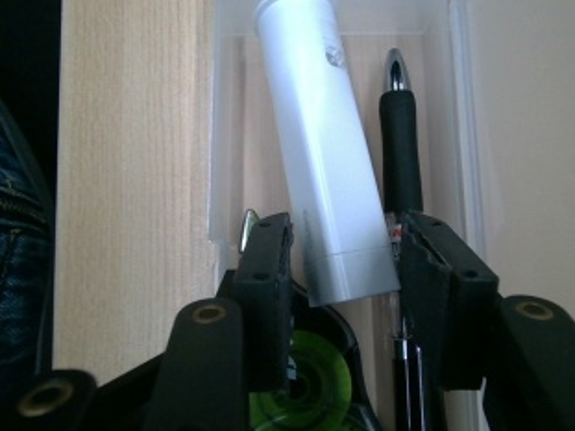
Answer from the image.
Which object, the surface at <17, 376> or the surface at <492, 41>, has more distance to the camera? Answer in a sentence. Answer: Comparing the surface at <492, 41> and the surface at <17, 376>, the more distant object is the surface at <17, 376>.
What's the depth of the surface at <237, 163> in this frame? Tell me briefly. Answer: The depth of the surface at <237, 163> is 13.4 cm.
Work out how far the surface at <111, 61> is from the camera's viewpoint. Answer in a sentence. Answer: Along the camera's viewing axis, the surface at <111, 61> is 14.0 cm out.
